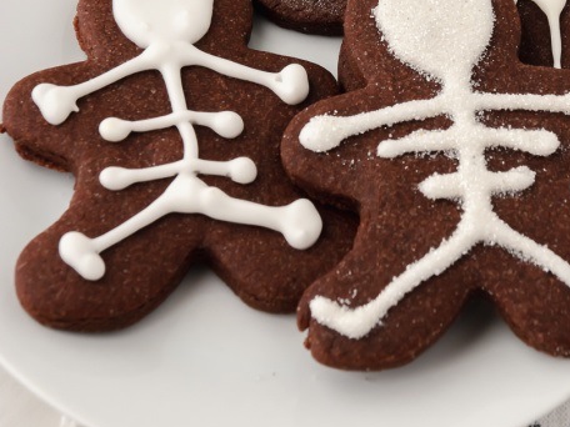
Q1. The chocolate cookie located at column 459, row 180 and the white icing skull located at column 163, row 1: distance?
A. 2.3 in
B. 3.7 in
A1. B.

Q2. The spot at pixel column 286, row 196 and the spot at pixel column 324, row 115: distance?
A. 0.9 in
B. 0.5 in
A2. A.

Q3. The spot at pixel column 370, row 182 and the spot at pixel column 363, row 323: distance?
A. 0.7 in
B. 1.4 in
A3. B.

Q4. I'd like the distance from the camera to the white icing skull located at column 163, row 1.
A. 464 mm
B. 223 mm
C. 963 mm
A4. A.

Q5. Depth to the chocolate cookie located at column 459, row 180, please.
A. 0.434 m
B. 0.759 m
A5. A.

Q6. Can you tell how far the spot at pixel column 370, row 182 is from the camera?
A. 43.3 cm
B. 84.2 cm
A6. A.

